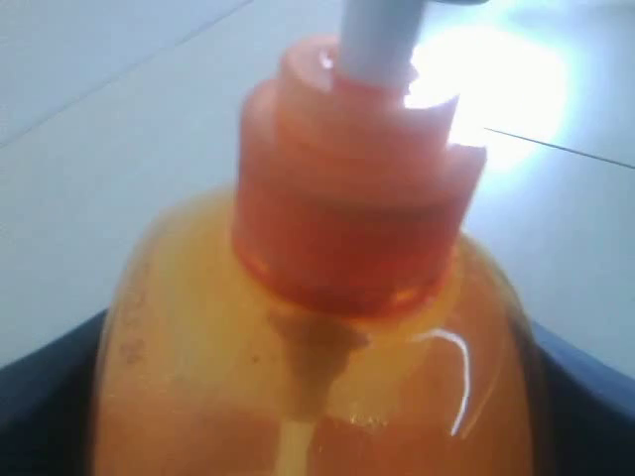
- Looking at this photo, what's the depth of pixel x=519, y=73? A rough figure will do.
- Approximately 0.66 metres.
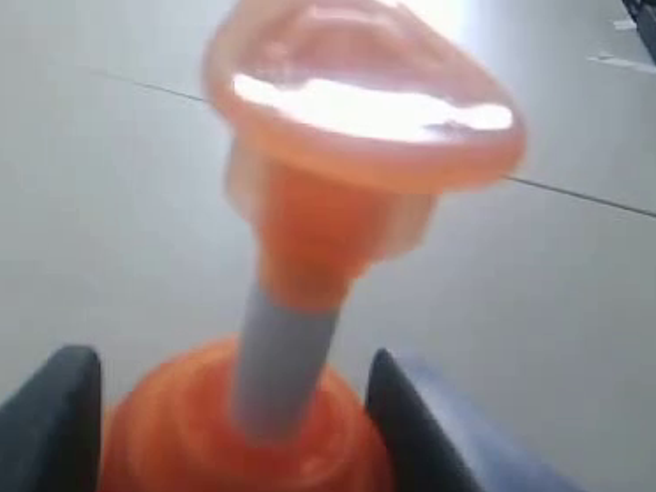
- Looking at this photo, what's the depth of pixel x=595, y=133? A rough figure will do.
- Approximately 0.74 metres.
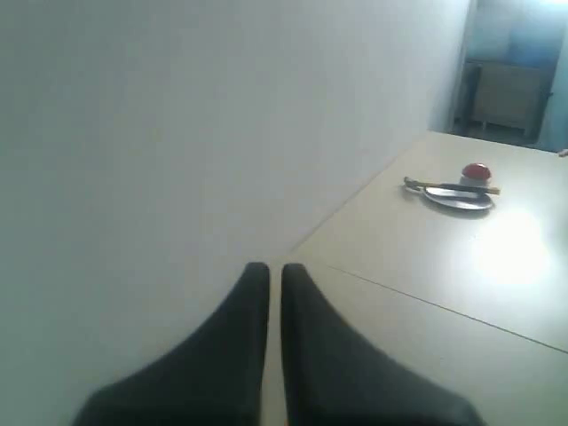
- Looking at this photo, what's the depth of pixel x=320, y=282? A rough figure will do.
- Approximately 0.90 metres.
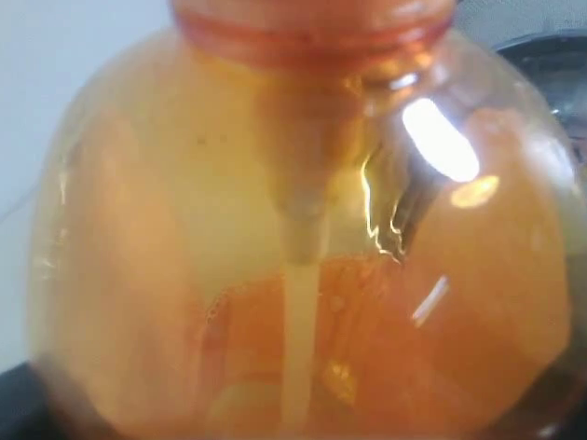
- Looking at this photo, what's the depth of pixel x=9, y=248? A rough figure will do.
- Approximately 0.40 metres.
